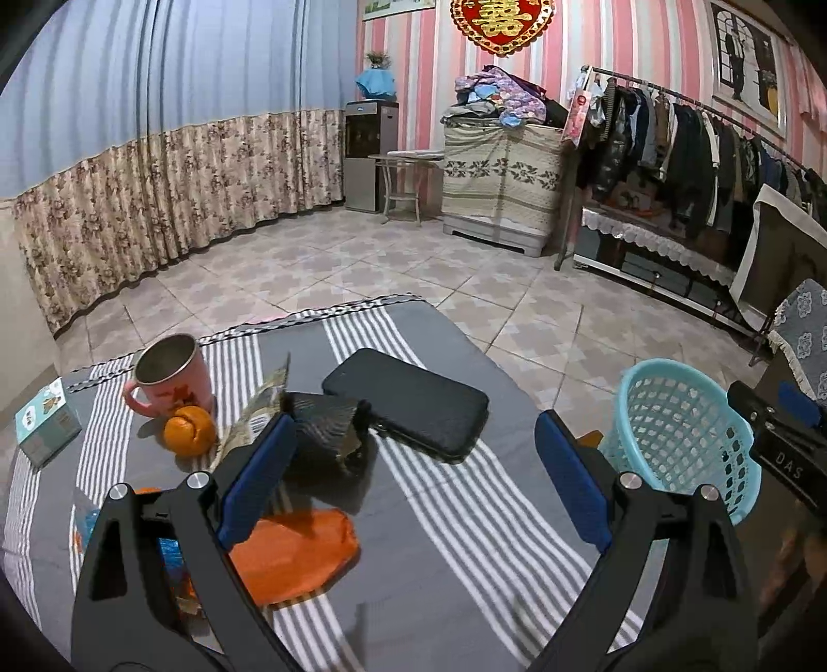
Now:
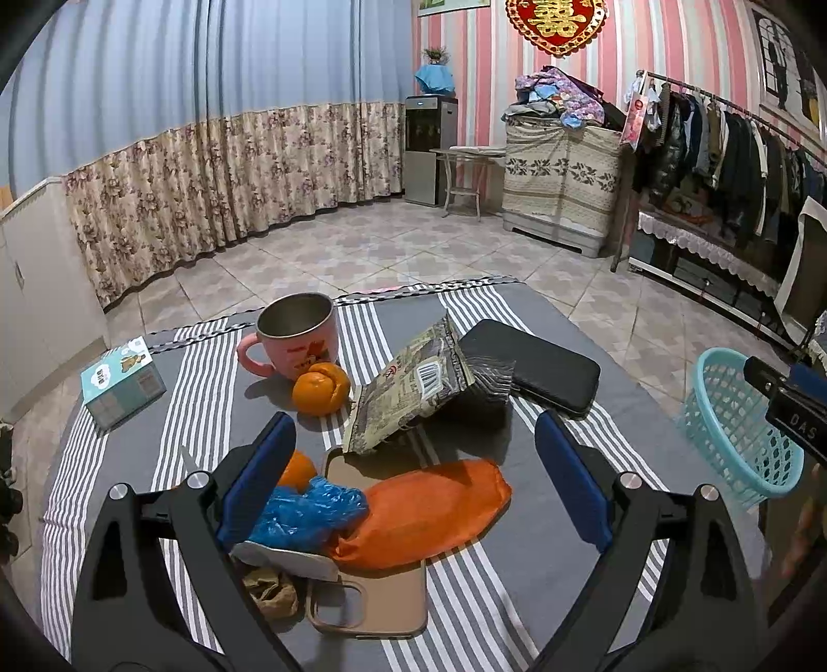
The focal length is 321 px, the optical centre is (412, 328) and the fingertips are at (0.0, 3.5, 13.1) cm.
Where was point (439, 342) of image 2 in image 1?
[271, 392]
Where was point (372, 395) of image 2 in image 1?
[229, 439]
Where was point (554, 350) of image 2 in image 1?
[432, 381]
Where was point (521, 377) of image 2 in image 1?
[386, 417]
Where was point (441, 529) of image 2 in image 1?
[281, 578]
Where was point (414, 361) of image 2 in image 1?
[250, 412]
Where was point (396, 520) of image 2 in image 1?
[237, 566]
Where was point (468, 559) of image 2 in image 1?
[312, 608]
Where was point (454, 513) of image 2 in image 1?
[293, 564]
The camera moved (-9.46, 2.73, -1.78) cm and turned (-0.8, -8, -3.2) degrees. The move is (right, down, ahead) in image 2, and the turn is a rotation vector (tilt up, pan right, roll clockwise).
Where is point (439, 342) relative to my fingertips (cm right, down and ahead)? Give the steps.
In image 1: (271, 392)
Lens distortion: too large to triangulate
Depth ≈ 24.6 cm
Right of the camera = (x − centre x) × depth ÷ focal length = (439 − 412) × 24.6 ÷ 321 = 2.1 cm
Down from the camera = (y − centre y) × depth ÷ focal length = (342 − 328) × 24.6 ÷ 321 = 1.1 cm
Offset = (right, down, depth) − fingertips = (2.1, 1.1, 24.6) − (0.0, 3.5, 13.1) = (2.1, -2.4, 11.5) cm
Is that point where the fingertips would close? no
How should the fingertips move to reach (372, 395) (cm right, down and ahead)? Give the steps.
In image 1: (229, 439)
Lens distortion: too large to triangulate
Depth ≈ 27.0 cm
Right of the camera ≈ -3.5 cm
Down from the camera ≈ 5.7 cm
Offset = (right, down, depth) − fingertips = (-3.5, 5.7, 27.0) − (0.0, 3.5, 13.1) = (-3.5, 2.2, 13.9) cm
Is that point where the fingertips would close? no
